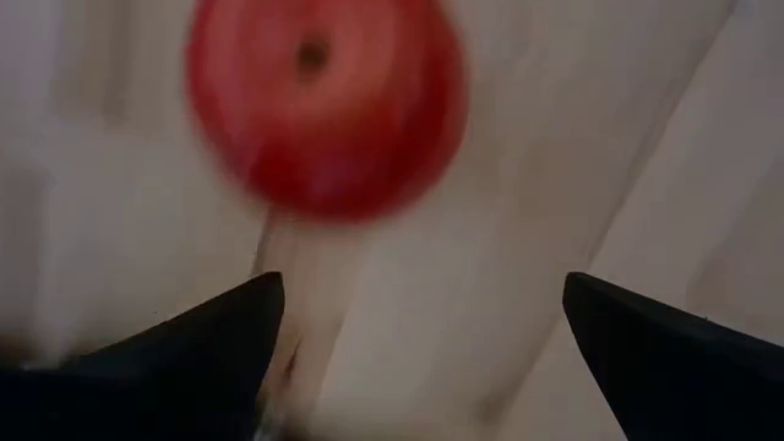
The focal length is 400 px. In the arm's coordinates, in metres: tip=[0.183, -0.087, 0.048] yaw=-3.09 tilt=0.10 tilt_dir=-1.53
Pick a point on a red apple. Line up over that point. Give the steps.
Red apple: pixel (327, 77)
Where the gripper would land: (419, 233)
Gap right in the image ≈ -0.036 m
Gap up in the image ≈ 0.063 m
Image right, in the arm's axes = (cos(yaw), sin(yaw)) = (cos(-3.09), sin(-3.09)) = (-0.999, -0.052)
Image up, in the arm's axes = (-sin(yaw), cos(yaw)) = (0.052, -0.999)
Move = gap right × image right + gap up × image up = -0.036 × (-0.999, -0.052) + 0.063 × (0.052, -0.999) = (0.039, -0.061) m
New position = tip + move = (0.183, -0.087) + (0.039, -0.061) = (0.222, -0.148) m
Distance to move = √(0.039² + (-0.061)²) = 0.072 m
Already lined up (within 0.02 m)? 0.072 ≥ 0.02, so no
